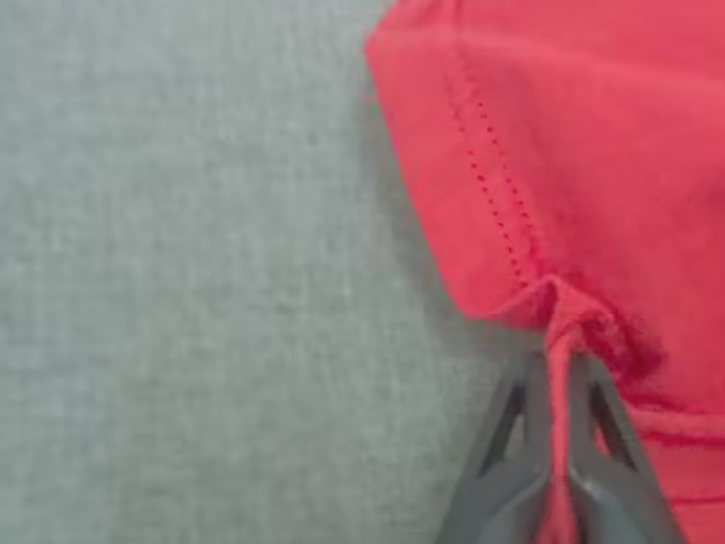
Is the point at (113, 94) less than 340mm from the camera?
yes
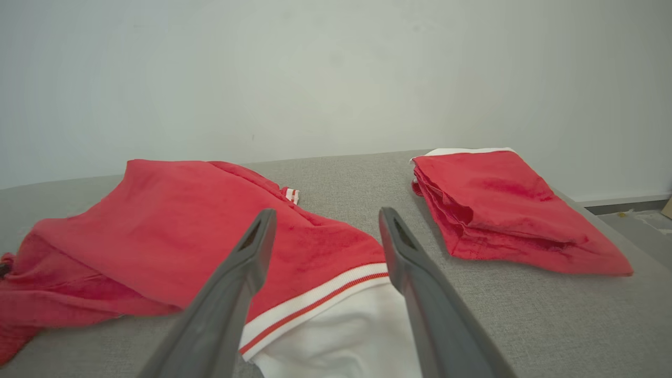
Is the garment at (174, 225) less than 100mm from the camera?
no
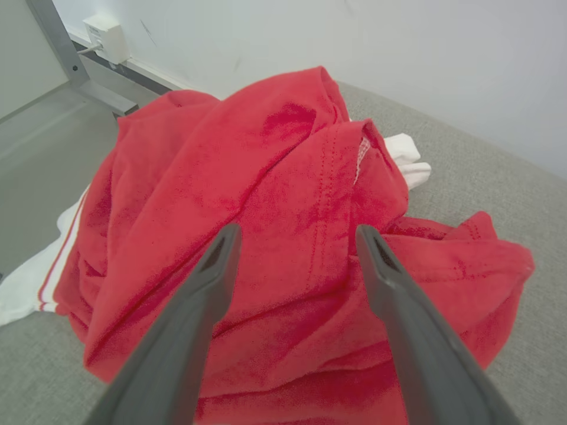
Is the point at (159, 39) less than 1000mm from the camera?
yes
